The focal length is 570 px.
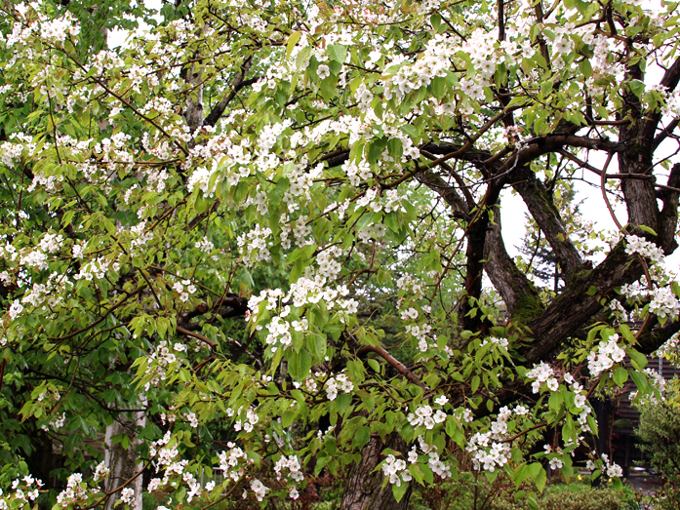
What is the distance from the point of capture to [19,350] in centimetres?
328

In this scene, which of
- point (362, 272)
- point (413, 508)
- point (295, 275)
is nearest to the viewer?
point (295, 275)

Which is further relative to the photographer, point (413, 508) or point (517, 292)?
point (413, 508)

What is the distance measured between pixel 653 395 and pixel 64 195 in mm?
3294

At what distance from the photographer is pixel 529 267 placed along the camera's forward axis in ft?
14.1

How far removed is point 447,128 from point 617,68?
28.3 inches

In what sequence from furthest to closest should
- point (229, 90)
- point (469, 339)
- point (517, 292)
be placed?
point (229, 90), point (517, 292), point (469, 339)

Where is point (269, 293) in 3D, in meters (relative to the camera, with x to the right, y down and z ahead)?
(-0.25, 0.14, 2.04)

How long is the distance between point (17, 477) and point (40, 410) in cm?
80

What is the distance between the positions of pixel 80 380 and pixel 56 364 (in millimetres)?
296

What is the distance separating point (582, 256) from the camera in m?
4.90

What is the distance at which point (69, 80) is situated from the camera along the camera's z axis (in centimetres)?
319

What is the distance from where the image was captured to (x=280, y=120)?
7.68ft

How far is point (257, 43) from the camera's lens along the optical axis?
373 cm

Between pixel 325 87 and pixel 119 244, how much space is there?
5.46 feet

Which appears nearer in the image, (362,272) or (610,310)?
(362,272)

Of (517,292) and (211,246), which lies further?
(517,292)

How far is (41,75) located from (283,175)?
189 centimetres

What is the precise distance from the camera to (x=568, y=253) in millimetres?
4081

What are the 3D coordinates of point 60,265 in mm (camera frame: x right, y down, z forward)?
(-1562, 60, 3167)

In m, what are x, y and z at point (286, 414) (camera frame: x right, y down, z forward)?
(-0.24, 0.71, 2.53)

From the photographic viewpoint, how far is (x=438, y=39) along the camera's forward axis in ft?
6.12

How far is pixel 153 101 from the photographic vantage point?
3.41 m
